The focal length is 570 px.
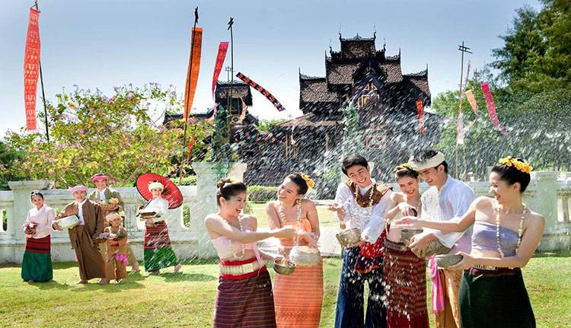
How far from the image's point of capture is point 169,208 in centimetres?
960

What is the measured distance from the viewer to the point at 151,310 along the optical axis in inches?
268

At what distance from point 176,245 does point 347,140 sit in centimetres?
1933

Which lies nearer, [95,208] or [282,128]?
[95,208]

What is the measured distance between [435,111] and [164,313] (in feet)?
128

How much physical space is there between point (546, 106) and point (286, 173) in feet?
42.6

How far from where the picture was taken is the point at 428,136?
3117 cm

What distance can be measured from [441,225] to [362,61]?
27.7m

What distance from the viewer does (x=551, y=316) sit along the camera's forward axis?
233 inches

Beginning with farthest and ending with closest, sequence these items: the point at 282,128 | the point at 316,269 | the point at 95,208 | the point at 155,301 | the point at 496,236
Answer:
the point at 282,128, the point at 95,208, the point at 155,301, the point at 316,269, the point at 496,236

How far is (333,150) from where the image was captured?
2931 centimetres

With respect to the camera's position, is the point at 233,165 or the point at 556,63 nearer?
the point at 233,165

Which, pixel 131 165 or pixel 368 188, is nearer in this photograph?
pixel 368 188

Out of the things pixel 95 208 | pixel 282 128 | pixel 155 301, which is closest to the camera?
pixel 155 301

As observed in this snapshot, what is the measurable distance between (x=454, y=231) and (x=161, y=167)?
469 inches

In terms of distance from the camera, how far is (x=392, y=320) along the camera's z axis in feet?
14.9

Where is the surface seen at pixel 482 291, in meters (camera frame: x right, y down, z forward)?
(1.28, 0.83, 3.67)

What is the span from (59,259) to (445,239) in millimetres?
8751

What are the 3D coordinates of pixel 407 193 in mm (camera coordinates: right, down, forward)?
(1061, 258, 4906)

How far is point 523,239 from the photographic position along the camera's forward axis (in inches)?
138

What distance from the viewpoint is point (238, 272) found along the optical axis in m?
4.18

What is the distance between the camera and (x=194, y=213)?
10.5 meters

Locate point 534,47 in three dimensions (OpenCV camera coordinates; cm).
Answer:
(1203, -562, 2727)
